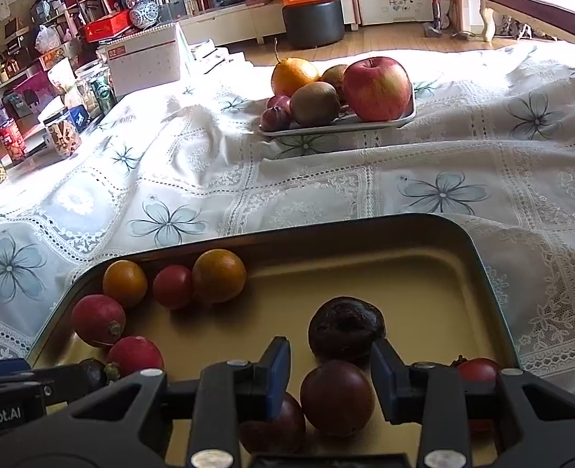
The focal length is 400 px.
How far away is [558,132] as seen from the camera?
1.126 ft

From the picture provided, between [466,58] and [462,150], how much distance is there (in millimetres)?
512

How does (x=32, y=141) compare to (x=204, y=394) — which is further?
(x=32, y=141)

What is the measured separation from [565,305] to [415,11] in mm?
2929

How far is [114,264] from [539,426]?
0.31m

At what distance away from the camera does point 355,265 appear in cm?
28.3

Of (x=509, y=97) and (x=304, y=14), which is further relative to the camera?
(x=304, y=14)

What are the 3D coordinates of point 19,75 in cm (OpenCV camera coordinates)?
(-290.1, -168.8, 329.1)

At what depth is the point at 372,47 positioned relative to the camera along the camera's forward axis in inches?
87.34

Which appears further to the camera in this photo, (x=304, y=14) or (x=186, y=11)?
(x=186, y=11)

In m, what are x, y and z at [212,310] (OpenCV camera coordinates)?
(-0.055, 0.055, 0.285)

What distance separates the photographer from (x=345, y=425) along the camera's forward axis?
0.17m

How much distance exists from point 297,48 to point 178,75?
1.72 metres

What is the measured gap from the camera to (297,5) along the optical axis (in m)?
2.27

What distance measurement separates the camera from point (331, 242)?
28.3 cm

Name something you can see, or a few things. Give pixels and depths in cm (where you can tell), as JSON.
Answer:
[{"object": "tablecloth", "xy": [533, 176], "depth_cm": 31.3}, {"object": "wrinkled dark fruit", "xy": [347, 329], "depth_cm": 21.4}, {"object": "dark purple plum", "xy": [337, 398], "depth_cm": 17.5}, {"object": "small red tomato", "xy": [478, 371]}]

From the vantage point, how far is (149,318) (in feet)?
0.96

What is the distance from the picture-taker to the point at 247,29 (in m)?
2.75
